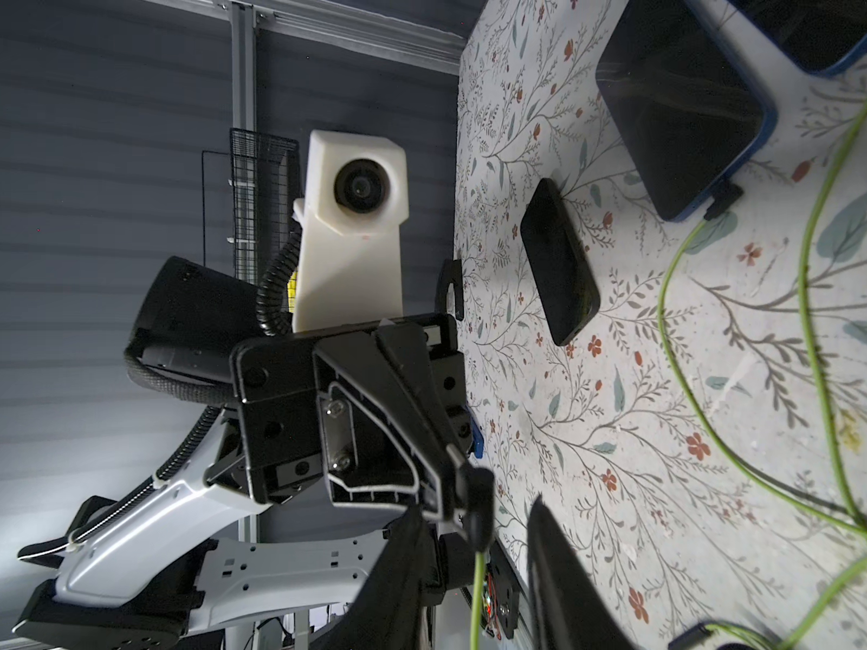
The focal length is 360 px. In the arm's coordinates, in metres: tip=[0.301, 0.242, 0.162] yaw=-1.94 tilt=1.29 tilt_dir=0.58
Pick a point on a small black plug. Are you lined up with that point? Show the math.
Small black plug: pixel (472, 495)
Where the gripper would land if it went straight down: (842, 477)
Error right in the image ≈ 0.003 m
Error up in the image ≈ 0.009 m (as if seen from straight overhead; perspective puts the point's pixel below the landing spot)
Image right, in the arm's axes = (cos(yaw), sin(yaw)) = (cos(-1.94), sin(-1.94)) = (-0.361, -0.933)
Image up, in the arm's axes = (-sin(yaw), cos(yaw)) = (0.933, -0.361)
Move = error right × image right + error up × image up = 0.003 × (-0.361, -0.933) + 0.009 × (0.933, -0.361) = (0.007, -0.006) m
Target = tip + move = (0.301, 0.242) + (0.007, -0.006) = (0.308, 0.236) m
Length of the move = √(0.007² + (-0.006)²) = 0.009 m
Lined up (within 0.02 m)? 0.009 < 0.02, so yes
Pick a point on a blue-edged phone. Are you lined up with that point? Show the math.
Blue-edged phone: pixel (685, 112)
Where the gripper would land if it went straight down: (842, 477)
Error right in the image ≈ -0.050 m
Error up in the image ≈ 0.177 m
Image right, in the arm's axes = (cos(yaw), sin(yaw)) = (cos(-1.94), sin(-1.94)) = (-0.361, -0.933)
Image up, in the arm's axes = (-sin(yaw), cos(yaw)) = (0.933, -0.361)
Move = error right × image right + error up × image up = -0.050 × (-0.361, -0.933) + 0.177 × (0.933, -0.361) = (0.183, -0.017) m
Target = tip + move = (0.301, 0.242) + (0.183, -0.017) = (0.484, 0.225) m
Length of the move = √(0.183² + (-0.017)²) = 0.184 m
Lined up (within 0.02 m)? 0.184 ≥ 0.02, so no
